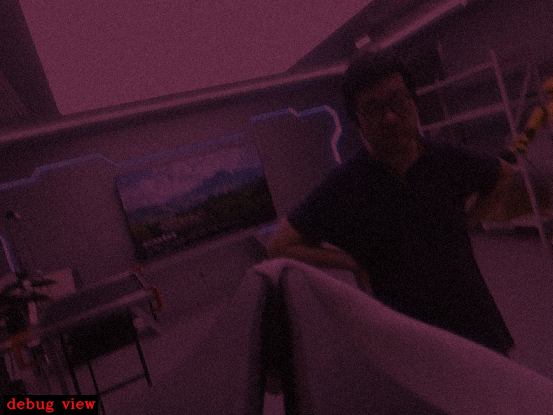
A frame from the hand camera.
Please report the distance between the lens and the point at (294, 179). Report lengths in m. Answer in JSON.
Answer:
{"answer_m": 4.43}
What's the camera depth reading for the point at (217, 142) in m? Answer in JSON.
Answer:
{"answer_m": 4.15}
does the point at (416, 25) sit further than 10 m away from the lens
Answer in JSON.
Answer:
{"answer": false}
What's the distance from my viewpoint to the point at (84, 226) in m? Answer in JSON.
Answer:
{"answer_m": 3.78}
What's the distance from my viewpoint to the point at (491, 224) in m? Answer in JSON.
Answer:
{"answer_m": 4.15}
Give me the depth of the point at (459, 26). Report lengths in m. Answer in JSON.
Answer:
{"answer_m": 4.13}
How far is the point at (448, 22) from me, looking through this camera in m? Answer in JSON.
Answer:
{"answer_m": 4.19}
